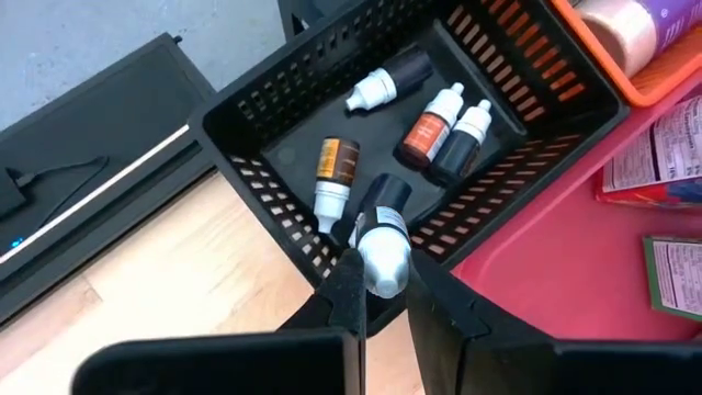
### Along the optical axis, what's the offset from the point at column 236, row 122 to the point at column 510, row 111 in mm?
by 46mm

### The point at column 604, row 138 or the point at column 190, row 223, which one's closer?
The point at column 604, row 138 is nearer.

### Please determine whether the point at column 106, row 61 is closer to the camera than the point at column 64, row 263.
Nope.

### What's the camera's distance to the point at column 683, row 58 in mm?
I'd say 156mm.

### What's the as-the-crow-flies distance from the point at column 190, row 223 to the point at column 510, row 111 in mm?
The distance is about 185mm.

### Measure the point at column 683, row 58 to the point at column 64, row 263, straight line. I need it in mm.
About 298mm.

